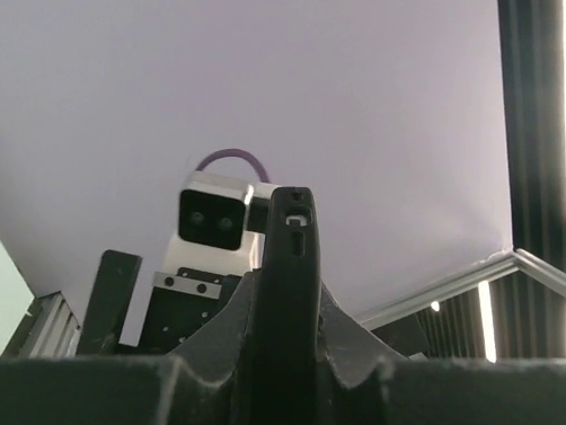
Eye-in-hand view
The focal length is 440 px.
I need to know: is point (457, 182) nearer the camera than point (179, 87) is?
No

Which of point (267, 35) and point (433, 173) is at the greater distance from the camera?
Point (433, 173)

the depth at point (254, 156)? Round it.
Approximately 78 cm

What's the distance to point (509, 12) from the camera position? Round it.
Approximately 228 cm

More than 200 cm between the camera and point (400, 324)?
No

